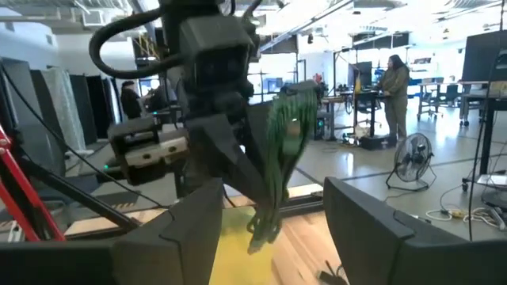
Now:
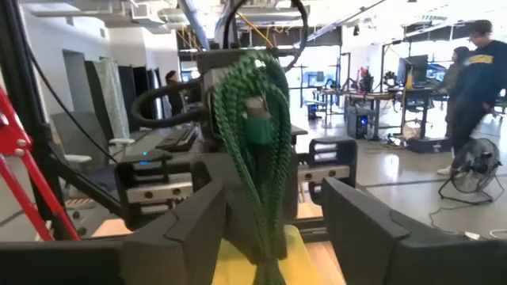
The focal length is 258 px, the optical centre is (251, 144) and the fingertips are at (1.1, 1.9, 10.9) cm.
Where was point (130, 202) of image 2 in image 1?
[129, 165]
